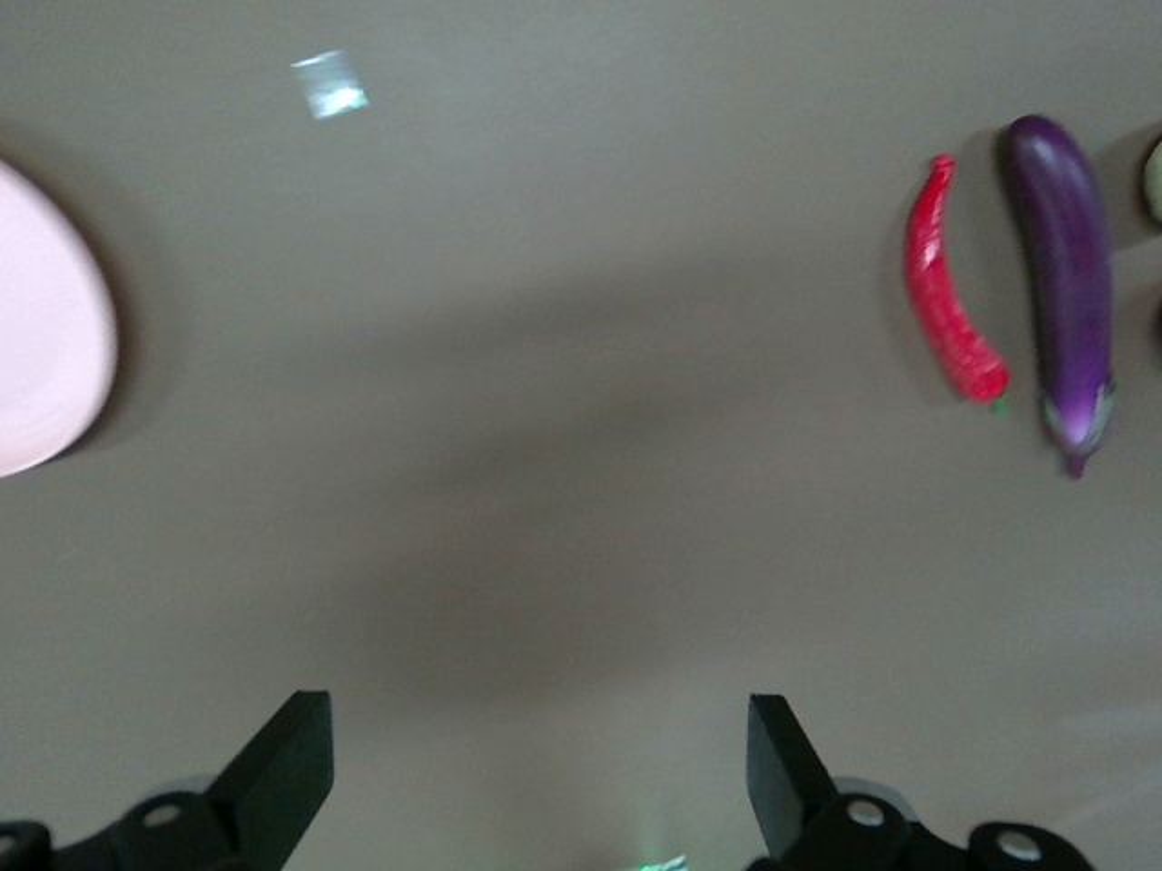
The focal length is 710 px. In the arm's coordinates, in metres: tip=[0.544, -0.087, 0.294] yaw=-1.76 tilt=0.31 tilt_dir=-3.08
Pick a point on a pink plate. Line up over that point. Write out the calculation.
Pink plate: at (59, 325)
Going straight down, the gripper lands at: (529, 361)
Gap right in the image ≈ -0.274 m
Gap up in the image ≈ 0.036 m
Image right, in the arm's axes = (cos(yaw), sin(yaw)) = (cos(-1.76), sin(-1.76)) = (-0.188, -0.982)
Image up, in the arm's axes = (-sin(yaw), cos(yaw)) = (0.982, -0.188)
Move = gap right × image right + gap up × image up = -0.274 × (-0.188, -0.982) + 0.036 × (0.982, -0.188) = (0.087, 0.262) m
Target = tip + move = (0.544, -0.087) + (0.087, 0.262) = (0.631, 0.175) m
Distance to move = √(0.087² + 0.262²) = 0.276 m
Lined up before moving (within 0.02 m)? 0.276 ≥ 0.02, so no
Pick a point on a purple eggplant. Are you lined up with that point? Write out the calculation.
Purple eggplant: at (1050, 180)
Going straight down, the gripper lands at: (529, 361)
Gap right in the image ≈ 0.308 m
Gap up in the image ≈ 0.102 m
Image right, in the arm's axes = (cos(yaw), sin(yaw)) = (cos(-1.76), sin(-1.76)) = (-0.188, -0.982)
Image up, in the arm's axes = (-sin(yaw), cos(yaw)) = (0.982, -0.188)
Move = gap right × image right + gap up × image up = 0.308 × (-0.188, -0.982) + 0.102 × (0.982, -0.188) = (0.042, -0.322) m
Target = tip + move = (0.544, -0.087) + (0.042, -0.322) = (0.586, -0.409) m
Distance to move = √(0.042² + (-0.322)²) = 0.325 m
Lined up (within 0.02 m)? 0.325 ≥ 0.02, so no
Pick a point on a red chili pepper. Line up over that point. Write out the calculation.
Red chili pepper: at (974, 367)
Going straight down, the gripper lands at: (529, 361)
Gap right in the image ≈ 0.287 m
Gap up in the image ≈ -0.011 m
Image right, in the arm's axes = (cos(yaw), sin(yaw)) = (cos(-1.76), sin(-1.76)) = (-0.188, -0.982)
Image up, in the arm's axes = (-sin(yaw), cos(yaw)) = (0.982, -0.188)
Move = gap right × image right + gap up × image up = 0.287 × (-0.188, -0.982) + (-0.011) × (0.982, -0.188) = (-0.065, -0.280) m
Target = tip + move = (0.544, -0.087) + (-0.065, -0.280) = (0.479, -0.367) m
Distance to move = √((-0.065)² + (-0.280)²) = 0.287 m
Lined up before moving (within 0.02 m)? 0.287 ≥ 0.02, so no
